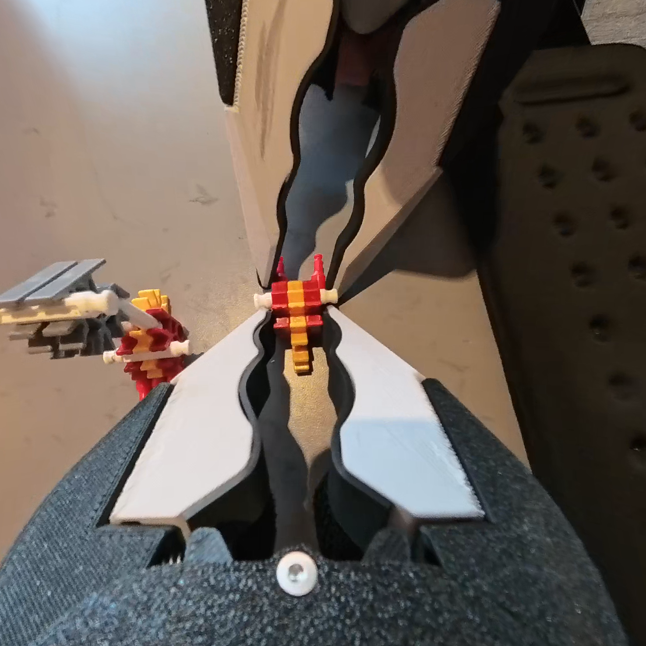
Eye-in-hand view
am i right that the spot at (201, 258) is further from camera than the spot at (169, 443)
Answer yes or no. Answer: Yes.
Which has the larger distance to the camera, the spot at (224, 488) or the spot at (340, 70)? Answer: The spot at (340, 70).
How far away does the spot at (624, 233) sit from the point where this was shot? I need it in inches. Answer: 5.9 in.
depth of the spot at (206, 444)
I need it in inches. Answer: 2.9 in.
Find the distance between the spot at (307, 133) and the camera. I need it in inches. Answer: 7.1 in.
